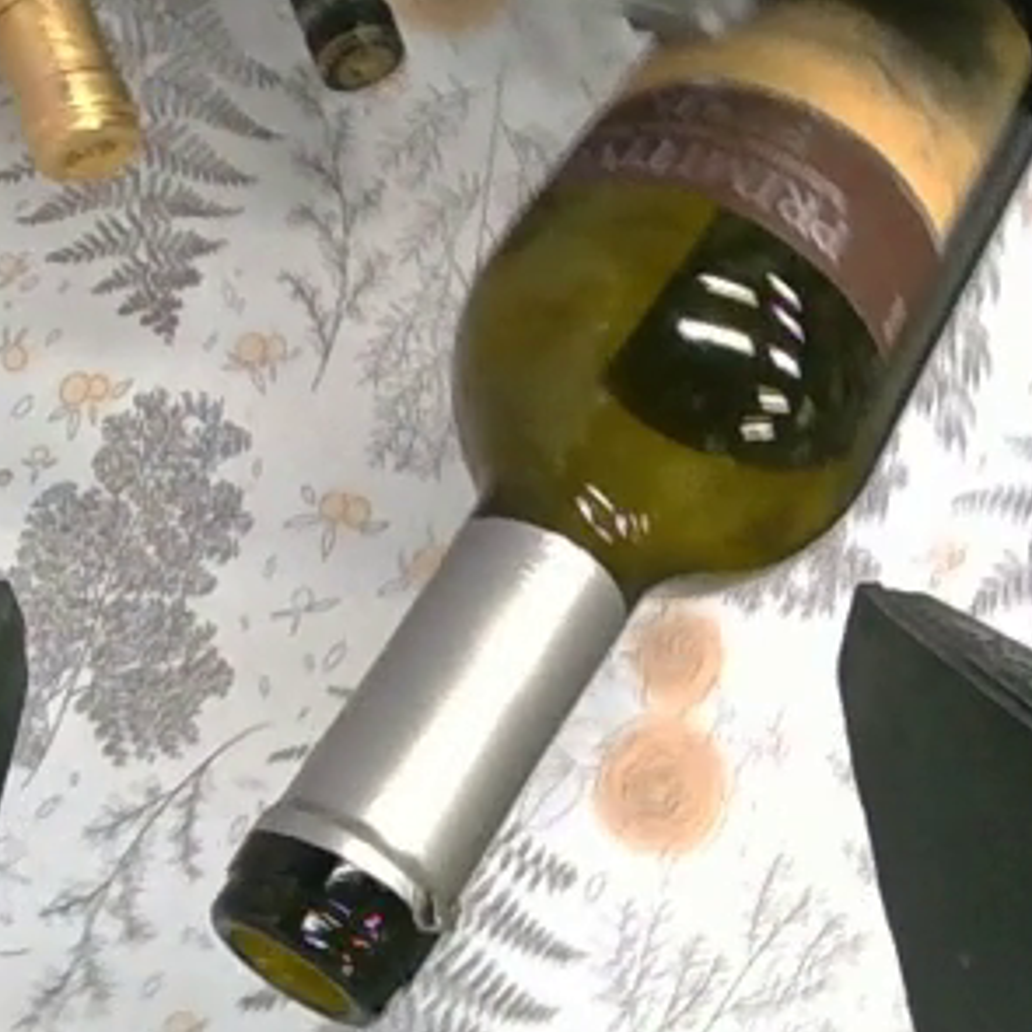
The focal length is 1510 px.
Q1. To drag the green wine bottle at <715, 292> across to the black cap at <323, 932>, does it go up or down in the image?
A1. down

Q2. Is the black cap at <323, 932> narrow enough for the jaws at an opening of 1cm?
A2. no

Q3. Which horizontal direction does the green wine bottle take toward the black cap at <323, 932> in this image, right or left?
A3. left

